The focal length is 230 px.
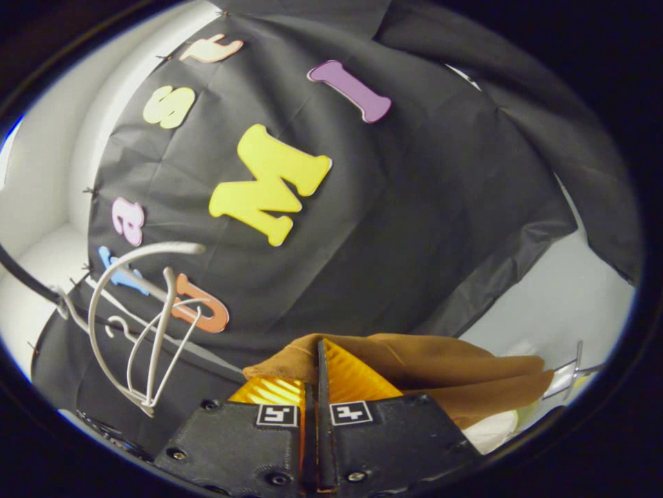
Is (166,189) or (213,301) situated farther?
(213,301)

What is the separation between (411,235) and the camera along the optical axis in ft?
2.386

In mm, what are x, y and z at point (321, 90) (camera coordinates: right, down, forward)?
(-13, -554, 514)

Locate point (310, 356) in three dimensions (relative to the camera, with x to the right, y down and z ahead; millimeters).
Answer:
(-11, 72, 116)

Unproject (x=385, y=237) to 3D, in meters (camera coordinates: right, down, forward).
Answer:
(0.177, -0.043, 0.714)

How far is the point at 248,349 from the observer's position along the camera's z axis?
0.787 m

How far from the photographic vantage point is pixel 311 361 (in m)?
0.111

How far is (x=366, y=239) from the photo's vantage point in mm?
705

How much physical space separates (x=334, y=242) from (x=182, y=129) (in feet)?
2.248

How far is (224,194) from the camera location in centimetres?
60.0

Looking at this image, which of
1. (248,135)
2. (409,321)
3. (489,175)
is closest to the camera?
(248,135)

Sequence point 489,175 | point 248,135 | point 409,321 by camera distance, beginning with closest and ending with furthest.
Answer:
point 248,135 < point 489,175 < point 409,321

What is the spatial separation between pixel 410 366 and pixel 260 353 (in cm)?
84.5

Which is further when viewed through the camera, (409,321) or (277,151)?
(409,321)

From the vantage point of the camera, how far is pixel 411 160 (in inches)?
25.03

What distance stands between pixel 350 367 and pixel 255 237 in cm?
61.9

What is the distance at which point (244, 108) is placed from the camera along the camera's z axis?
514mm

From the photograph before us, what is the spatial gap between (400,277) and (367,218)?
0.279 metres

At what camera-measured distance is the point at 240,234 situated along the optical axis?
649 millimetres

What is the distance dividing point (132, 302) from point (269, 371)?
114.8 centimetres

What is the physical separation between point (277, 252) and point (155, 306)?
0.681 meters

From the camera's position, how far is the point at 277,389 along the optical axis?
80mm

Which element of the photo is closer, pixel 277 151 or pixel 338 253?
pixel 277 151
